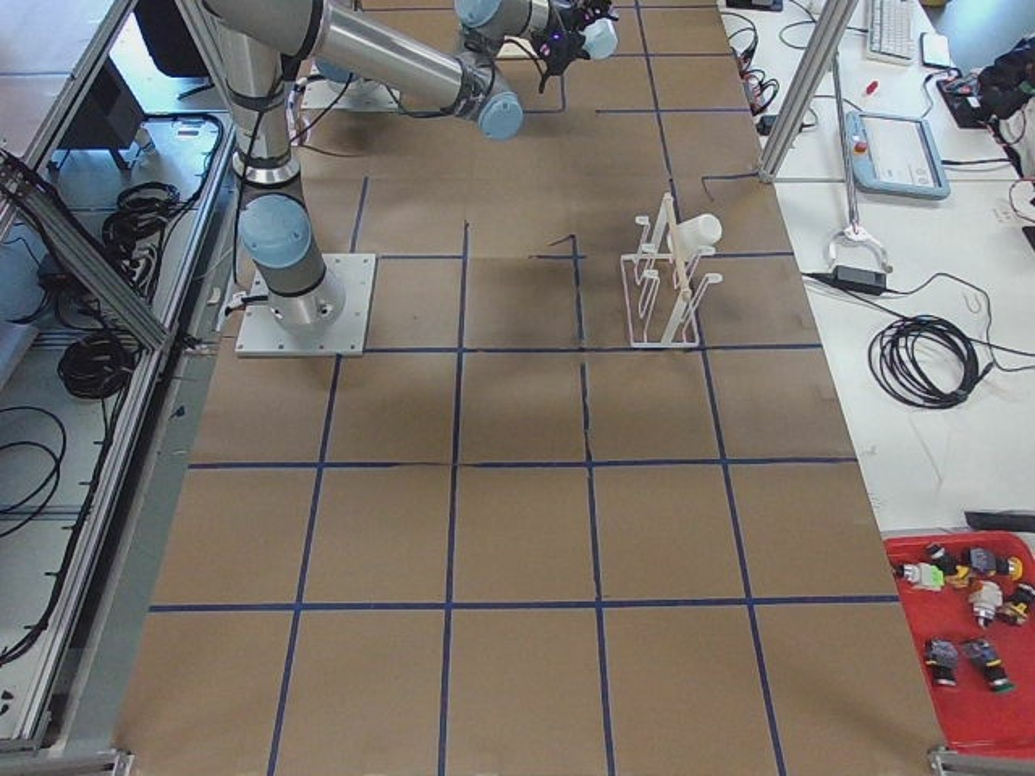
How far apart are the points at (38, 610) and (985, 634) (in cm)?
211.1
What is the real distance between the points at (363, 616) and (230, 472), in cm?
35.8
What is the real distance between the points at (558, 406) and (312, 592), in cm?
52.4
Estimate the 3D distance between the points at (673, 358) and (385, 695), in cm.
76.8
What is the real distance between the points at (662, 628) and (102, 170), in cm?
268.2
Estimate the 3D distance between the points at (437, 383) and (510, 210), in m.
0.470
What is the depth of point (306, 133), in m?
1.462
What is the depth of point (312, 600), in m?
0.953
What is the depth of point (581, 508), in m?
1.022
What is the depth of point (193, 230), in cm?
223.8
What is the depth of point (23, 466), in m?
1.768
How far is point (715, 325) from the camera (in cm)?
120.3
